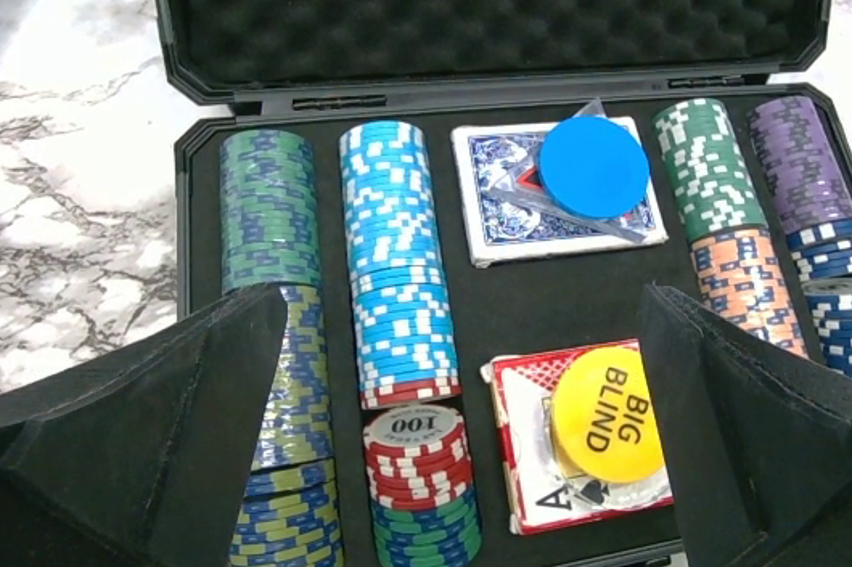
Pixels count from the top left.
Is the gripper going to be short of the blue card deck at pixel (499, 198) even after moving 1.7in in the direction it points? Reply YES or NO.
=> YES
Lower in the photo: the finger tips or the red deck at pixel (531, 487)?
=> The red deck at pixel (531, 487)
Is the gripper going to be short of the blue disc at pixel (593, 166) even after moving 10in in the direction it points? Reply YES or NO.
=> NO
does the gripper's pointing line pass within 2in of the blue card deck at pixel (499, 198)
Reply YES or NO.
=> NO
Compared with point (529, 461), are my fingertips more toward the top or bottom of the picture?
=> Top
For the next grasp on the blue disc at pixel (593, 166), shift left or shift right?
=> Right
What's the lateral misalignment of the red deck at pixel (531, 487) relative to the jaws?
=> Right by 0.9in
